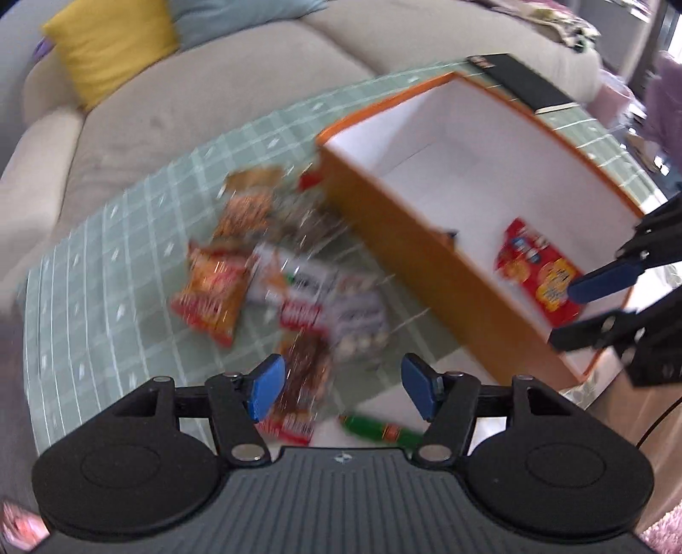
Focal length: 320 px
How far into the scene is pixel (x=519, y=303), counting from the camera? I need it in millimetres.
about 285 millimetres

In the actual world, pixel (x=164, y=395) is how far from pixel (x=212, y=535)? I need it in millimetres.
about 51 millimetres

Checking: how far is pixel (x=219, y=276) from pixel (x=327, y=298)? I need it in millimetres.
about 108 millimetres

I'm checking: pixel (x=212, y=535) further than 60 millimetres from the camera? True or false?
false

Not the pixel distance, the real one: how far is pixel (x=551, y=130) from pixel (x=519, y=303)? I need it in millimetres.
about 187 millimetres

